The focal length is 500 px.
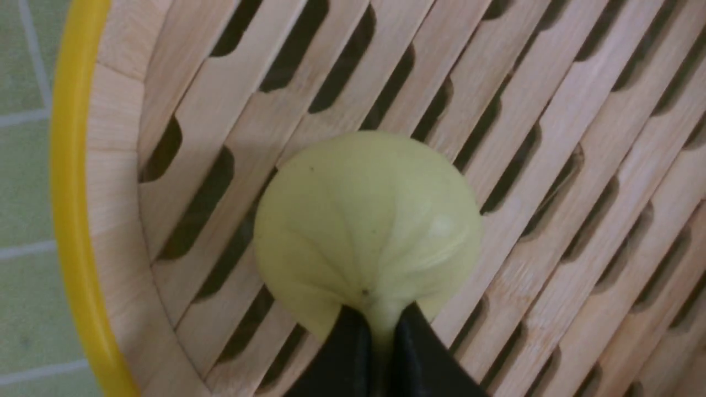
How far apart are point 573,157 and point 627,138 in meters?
0.02

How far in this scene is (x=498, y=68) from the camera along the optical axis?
0.14m

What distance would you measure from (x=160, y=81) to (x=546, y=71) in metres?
0.10

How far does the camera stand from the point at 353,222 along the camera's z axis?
0.10 metres

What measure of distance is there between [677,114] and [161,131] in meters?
0.14

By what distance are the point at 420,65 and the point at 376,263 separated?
5.8 centimetres

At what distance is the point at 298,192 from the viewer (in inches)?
4.34

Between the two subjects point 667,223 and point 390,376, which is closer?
point 390,376

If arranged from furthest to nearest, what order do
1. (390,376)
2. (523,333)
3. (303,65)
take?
(523,333) > (303,65) > (390,376)

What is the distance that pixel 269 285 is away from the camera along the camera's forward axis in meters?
0.12

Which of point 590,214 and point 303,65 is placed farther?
point 590,214

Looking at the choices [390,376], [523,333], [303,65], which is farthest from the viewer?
[523,333]

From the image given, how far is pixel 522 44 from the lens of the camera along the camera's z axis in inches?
5.31

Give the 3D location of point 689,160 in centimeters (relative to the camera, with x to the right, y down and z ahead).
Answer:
(9.8, -1.3, 14.8)

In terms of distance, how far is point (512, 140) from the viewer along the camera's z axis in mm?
136

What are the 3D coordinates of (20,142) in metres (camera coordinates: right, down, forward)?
(-0.104, -0.019, 0.155)

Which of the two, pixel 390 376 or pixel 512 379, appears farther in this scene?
pixel 512 379

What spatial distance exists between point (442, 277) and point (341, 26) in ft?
0.22

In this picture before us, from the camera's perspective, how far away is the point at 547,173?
0.452 feet

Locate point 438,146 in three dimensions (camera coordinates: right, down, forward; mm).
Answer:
(22, -16, 135)

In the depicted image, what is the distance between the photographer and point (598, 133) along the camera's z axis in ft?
0.47

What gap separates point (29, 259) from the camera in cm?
15.8

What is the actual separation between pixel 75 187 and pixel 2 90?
8.1cm
